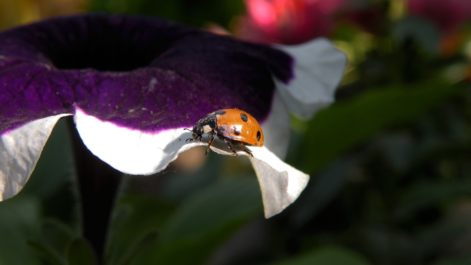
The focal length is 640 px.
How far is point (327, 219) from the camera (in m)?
0.130
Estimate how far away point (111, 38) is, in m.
0.085
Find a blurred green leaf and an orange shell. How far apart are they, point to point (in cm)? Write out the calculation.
Blurred green leaf: at (367, 118), depth ~ 10.3 cm
Orange shell: at (239, 127), depth ~ 6.0 cm
Gap across the image ~ 2.1 cm
Depth gap = 10.3 - 6.0 = 4.3 cm
Distance = sqrt(gap across the image**2 + depth gap**2) = sqrt(2.1**2 + 4.3**2) = 4.8 cm
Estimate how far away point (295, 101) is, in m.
0.071
